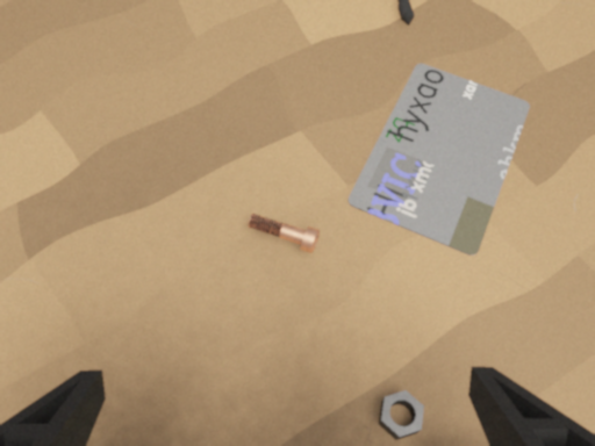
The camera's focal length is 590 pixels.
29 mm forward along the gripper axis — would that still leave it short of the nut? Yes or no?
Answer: Yes.
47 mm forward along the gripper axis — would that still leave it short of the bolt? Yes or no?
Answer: Yes.
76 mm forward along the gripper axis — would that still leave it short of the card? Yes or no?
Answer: Yes.
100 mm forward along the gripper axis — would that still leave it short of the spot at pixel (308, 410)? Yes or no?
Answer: No.
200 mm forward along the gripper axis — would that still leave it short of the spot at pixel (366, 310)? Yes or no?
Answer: No.
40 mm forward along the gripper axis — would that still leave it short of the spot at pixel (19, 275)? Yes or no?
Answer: Yes.
